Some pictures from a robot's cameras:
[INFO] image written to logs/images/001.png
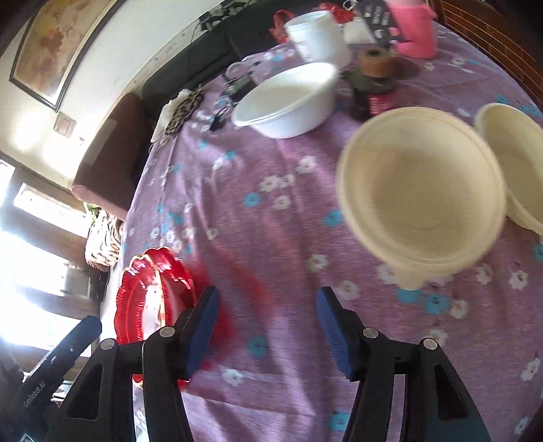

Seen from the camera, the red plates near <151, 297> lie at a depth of 23.4 cm.
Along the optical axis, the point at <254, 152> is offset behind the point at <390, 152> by 11.6 cm.
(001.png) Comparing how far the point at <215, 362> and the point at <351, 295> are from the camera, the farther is the point at <215, 362>.
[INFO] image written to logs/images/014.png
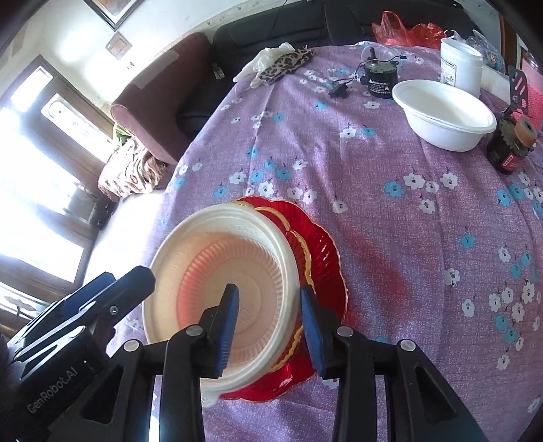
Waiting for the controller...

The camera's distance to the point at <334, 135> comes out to 28.0 cm.
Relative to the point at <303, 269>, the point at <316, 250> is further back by 2.7 cm.
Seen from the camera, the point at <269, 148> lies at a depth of 31.4 cm.
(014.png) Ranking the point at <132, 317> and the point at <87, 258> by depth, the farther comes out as the point at <87, 258>.
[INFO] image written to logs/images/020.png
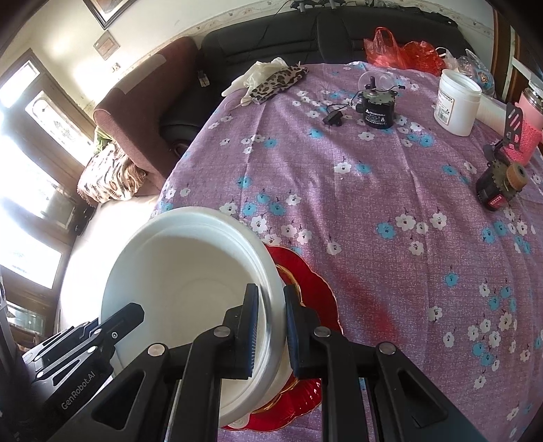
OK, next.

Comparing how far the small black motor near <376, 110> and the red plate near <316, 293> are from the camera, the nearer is the red plate.
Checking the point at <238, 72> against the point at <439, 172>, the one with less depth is the point at <439, 172>.
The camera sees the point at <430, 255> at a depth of 19.9 cm.
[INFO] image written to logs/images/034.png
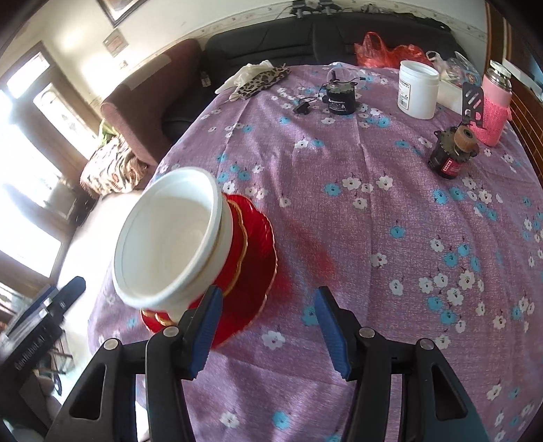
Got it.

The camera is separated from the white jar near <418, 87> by 26.5 cm.
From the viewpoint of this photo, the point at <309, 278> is 23.4 cm away.
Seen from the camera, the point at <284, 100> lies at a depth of 44.3 cm.
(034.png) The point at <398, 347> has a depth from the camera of 6.6 cm.
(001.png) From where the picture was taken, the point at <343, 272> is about 17.8 cm away.
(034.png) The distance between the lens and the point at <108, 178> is 157.1 cm.
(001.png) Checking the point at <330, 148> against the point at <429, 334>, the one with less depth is the point at <429, 334>.
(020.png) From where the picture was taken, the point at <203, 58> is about 116.1 cm away.
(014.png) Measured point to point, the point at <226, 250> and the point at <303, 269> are 7.4 cm apart.
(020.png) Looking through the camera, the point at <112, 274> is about 13.6 cm away.
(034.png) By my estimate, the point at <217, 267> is 17.0 cm from the camera.
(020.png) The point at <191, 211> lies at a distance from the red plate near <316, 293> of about 12.4 cm.
